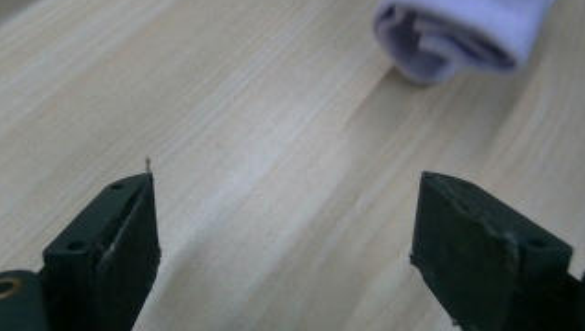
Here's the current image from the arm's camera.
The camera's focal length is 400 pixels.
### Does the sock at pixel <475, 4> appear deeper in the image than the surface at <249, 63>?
No.

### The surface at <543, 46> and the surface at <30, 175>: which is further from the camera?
The surface at <543, 46>.

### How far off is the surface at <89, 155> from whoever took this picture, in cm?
13.1cm.

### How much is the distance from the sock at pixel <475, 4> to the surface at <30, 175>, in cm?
14.5cm.

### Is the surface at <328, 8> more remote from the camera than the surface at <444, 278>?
Yes.

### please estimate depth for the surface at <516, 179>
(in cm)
14.4cm.

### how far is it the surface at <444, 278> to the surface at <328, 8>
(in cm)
12.6cm.

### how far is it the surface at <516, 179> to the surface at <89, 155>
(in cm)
14.7cm.

